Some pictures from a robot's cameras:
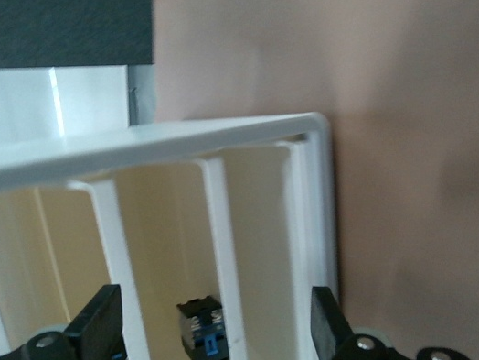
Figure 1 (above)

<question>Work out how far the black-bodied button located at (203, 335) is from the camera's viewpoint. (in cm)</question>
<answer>around 25.8 centimeters</answer>
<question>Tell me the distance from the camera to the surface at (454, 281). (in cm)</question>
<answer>around 19.1 centimeters</answer>
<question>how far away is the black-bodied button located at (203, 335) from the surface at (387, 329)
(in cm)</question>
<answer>around 12.9 centimeters</answer>
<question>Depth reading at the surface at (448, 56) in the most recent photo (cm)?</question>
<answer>around 17.4 centimeters</answer>
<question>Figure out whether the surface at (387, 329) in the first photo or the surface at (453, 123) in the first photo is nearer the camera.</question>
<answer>the surface at (453, 123) in the first photo</answer>
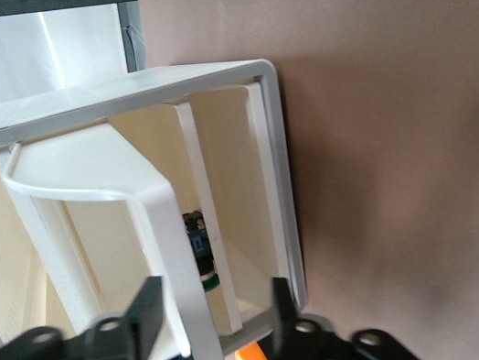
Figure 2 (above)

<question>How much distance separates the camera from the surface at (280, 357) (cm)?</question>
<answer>around 9.5 centimeters</answer>
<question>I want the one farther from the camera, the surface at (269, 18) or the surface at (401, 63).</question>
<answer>the surface at (269, 18)</answer>
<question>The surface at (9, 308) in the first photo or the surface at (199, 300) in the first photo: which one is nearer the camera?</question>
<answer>the surface at (9, 308) in the first photo</answer>
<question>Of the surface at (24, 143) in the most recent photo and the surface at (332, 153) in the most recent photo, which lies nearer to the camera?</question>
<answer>the surface at (24, 143) in the most recent photo</answer>
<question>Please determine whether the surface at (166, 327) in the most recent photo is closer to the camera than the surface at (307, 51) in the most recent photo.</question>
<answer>no</answer>
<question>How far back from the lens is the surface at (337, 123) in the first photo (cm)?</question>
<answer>around 24.9 centimeters</answer>
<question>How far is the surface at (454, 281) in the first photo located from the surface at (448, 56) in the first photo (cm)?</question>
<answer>around 11.8 centimeters</answer>
